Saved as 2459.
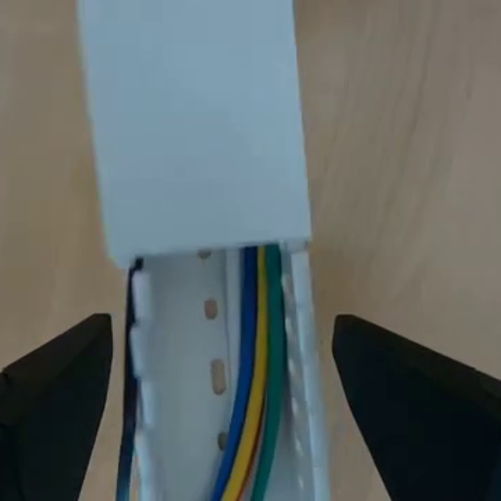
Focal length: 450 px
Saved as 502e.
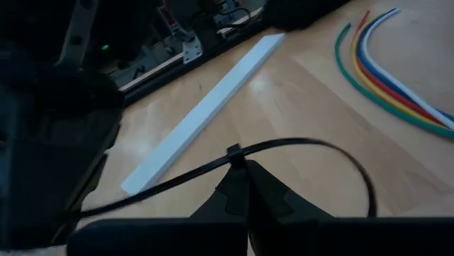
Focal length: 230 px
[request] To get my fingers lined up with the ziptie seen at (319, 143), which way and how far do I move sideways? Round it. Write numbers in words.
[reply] right three inches
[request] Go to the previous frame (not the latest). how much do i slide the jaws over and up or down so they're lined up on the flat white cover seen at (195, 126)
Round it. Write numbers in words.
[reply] left zero inches, then up two inches
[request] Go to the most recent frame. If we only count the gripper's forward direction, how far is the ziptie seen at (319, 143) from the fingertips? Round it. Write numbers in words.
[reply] five inches
